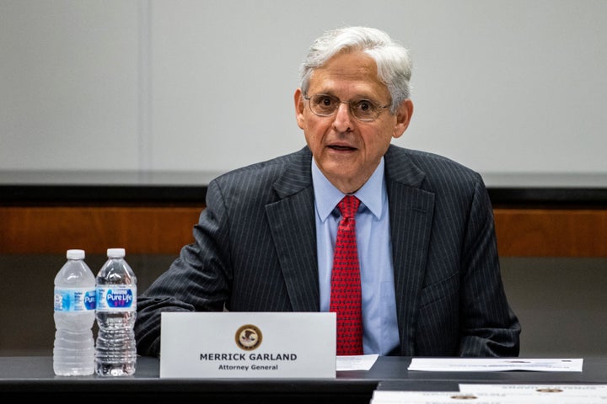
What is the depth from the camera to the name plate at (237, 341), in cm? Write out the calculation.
Edge pixels: (159, 345), (336, 345)
Real size across the view ≈ 27.1 cm
Apparent size = 336 - 159 = 177 px
Focal length ≈ 3490 px
Distance from the camera = focal length · real size / apparent size = 3490 · 27.1 / 177 = 534.3 cm
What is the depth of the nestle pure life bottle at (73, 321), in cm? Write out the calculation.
Edge pixels: (75, 249), (73, 376)
Real size across the view ≈ 19.7 cm
Apparent size = √((75 - 73)² + (376 - 249)²) = 127 px
Distance from the camera = focal length · real size / apparent size = 3490 · 19.7 / 127 = 541.4 cm
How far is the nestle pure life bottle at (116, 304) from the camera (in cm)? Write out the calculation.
Edge pixels: (117, 248), (115, 376)
Real size across the view ≈ 20.1 cm
Apparent size = √((117 - 115)² + (376 - 248)²) = 128 px
Distance from the camera = focal length · real size / apparent size = 3490 · 20.1 / 128 = 548.0 cm
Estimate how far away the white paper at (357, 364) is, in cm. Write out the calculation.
Edge pixels: (336, 364), (376, 362)
Real size across the view ≈ 6.3 cm
Apparent size = √((376 - 336)² + (364 - 362)²) = 40 px
Distance from the camera = focal length · real size / apparent size = 3490 · 6.3 / 40 = 549.7 cm
